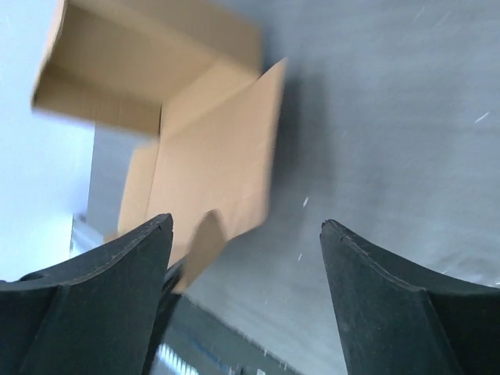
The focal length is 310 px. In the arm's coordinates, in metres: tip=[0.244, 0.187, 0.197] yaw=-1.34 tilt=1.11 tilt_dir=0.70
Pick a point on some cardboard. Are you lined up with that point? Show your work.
Cardboard: pixel (164, 69)
Where the gripper would land, going straight down: (377, 214)
Offset right in the picture: about -0.247 m
Offset up in the picture: about 0.183 m
Picture right, in the arm's axes = (cos(yaw), sin(yaw)) = (cos(-1.34), sin(-1.34)) = (0.229, -0.973)
Picture up, in the arm's axes = (-sin(yaw), cos(yaw)) = (0.973, 0.229)
Move = offset right * picture right + offset up * picture up = -0.247 * (0.229, -0.973) + 0.183 * (0.973, 0.229) = (0.121, 0.282) m
Target = tip + move = (0.244, 0.187) + (0.121, 0.282) = (0.365, 0.469) m
Distance to move = sqrt(0.121^2 + 0.282^2) = 0.307 m
Lined up (within 0.02 m)? 0.307 >= 0.02, so no
